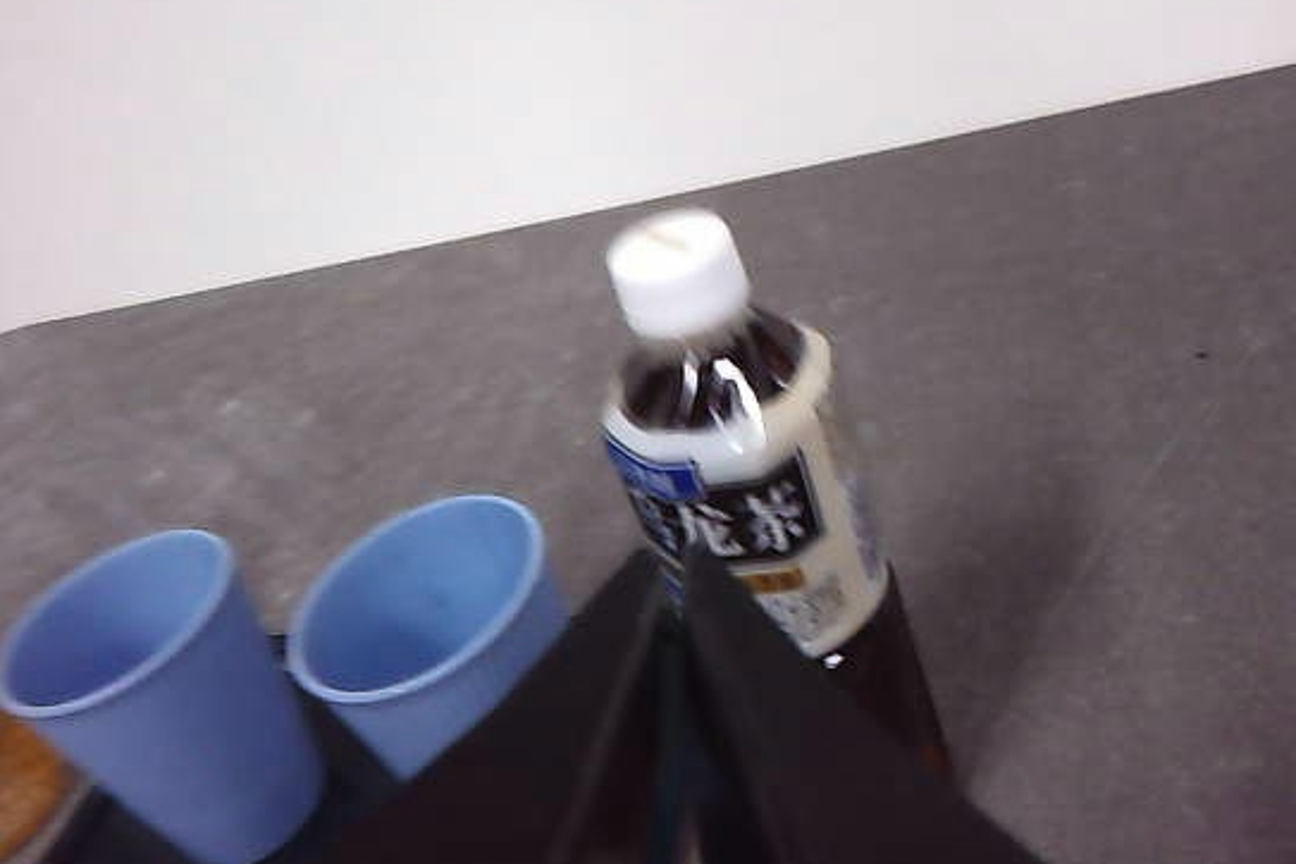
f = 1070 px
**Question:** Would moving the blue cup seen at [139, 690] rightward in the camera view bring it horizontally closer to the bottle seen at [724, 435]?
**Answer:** Yes.

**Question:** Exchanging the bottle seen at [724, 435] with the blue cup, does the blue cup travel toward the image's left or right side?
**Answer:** Right.

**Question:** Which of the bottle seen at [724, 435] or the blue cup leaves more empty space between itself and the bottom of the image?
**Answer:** The bottle.

